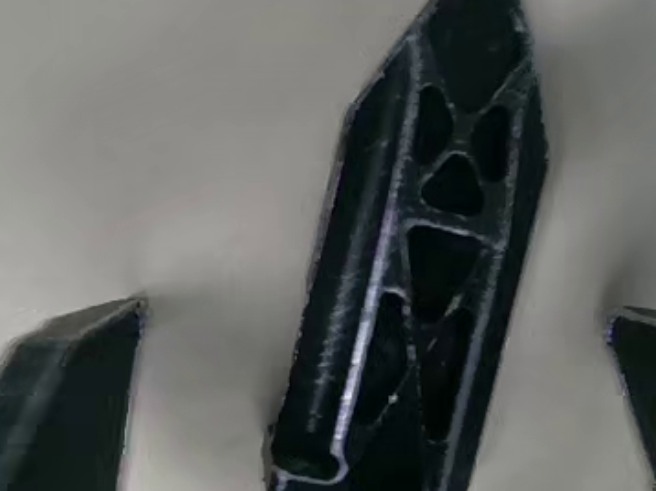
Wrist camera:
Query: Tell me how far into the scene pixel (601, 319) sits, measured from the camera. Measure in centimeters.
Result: That's 9.8 cm.
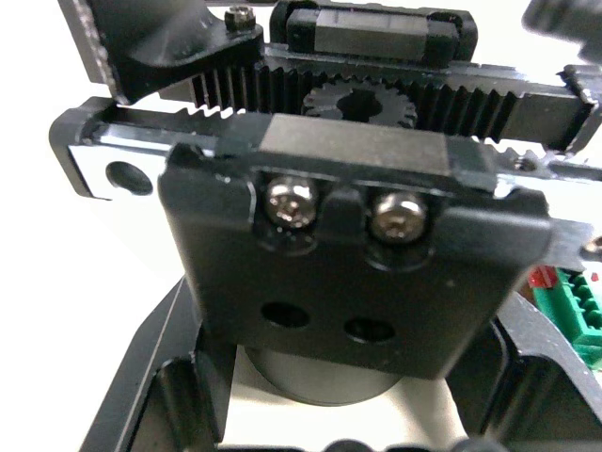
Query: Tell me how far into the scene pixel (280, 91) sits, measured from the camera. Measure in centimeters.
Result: That's 6.5 cm.
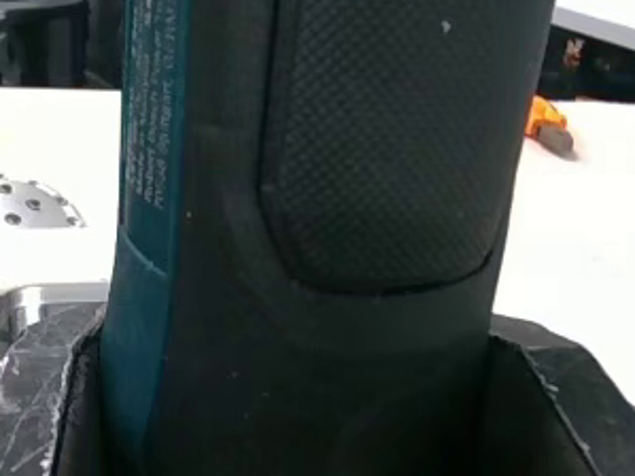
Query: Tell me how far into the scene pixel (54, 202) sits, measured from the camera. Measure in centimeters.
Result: That's 26.5 cm.
